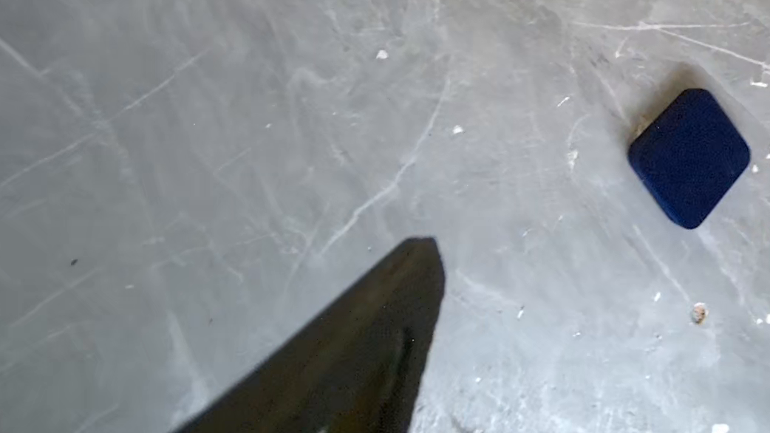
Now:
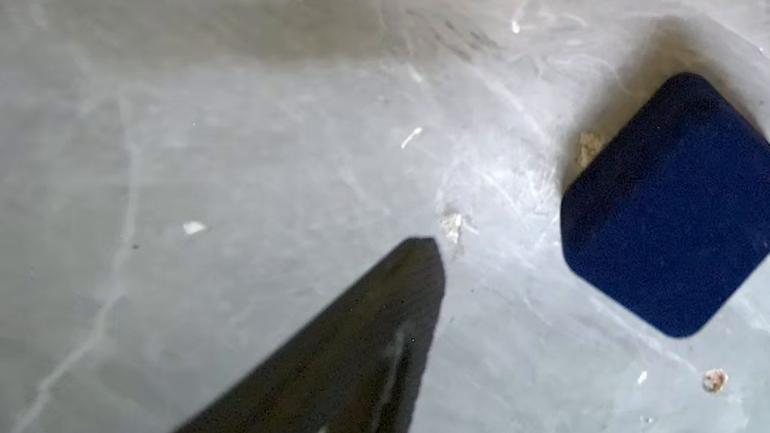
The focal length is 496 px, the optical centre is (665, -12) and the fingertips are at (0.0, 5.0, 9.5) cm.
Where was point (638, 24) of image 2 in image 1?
[670, 63]
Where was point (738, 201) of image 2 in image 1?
[719, 145]
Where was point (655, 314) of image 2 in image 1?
[678, 206]
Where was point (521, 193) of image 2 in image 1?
[608, 145]
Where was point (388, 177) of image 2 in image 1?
[549, 121]
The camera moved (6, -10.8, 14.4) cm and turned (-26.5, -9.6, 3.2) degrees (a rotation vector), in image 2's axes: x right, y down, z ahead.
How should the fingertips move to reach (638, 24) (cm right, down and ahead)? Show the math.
In image 1: (670, 63)
Lens distortion: small
Corrected for the turn = (670, 63) rotated by (26.5, 9.6, -3.2) degrees = (755, -176)
Disparity in y = -176 - 24 = -200 px
Pixels from centre = -176 - (-12) = -164 px
Depth = (focal length × move down - pixels from centre × move ahead) / disparity = (496 × (-10.8) - (-164) × 14.4) / (-200) = (-5356.8 - (-2361.6)) / (-200) = -2995.2 / (-200) = 15.0 cm
Right of the camera = (x - centre x) × depth / focal length = (638 - 665) × 15.0 / 496 = -0.8 cm
Down from the camera = (y - centre y) × depth / focal length = (24 - (-12)) × 15.0 / 496 = 1.1 cm
Offset = (right, down, depth) - fingertips = (-0.8, 1.1, 15.0) - (0.0, 5.0, 9.5) = (-0.8, -3.9, 5.5) cm
Between the fingers? no
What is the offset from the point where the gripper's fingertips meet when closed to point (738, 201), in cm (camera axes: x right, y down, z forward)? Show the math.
In image 1: (719, 145)
Lens distortion: small
Corrected for the turn = (719, 145) rotated by (26.5, 9.6, -3.2) degrees = (806, -95)
Disparity in y = -95 - 201 = -296 px
Pixels from centre = -95 - (-12) = -83 px
Depth = (focal length × move down - pixels from centre × move ahead) / disparity = (496 × (-10.8) - (-83) × 14.4) / (-296) = (-5356.8 - (-1195.2)) / (-296) = -4161.6 / (-296) = 14.1 cm
Right of the camera ≈ 2.1 cm
Down from the camera ≈ 5.7 cm
Offset = (right, down, depth) - fingertips = (2.1, 5.7, 14.1) - (0.0, 5.0, 9.5) = (2.1, 0.7, 4.6) cm
Between the fingers? no
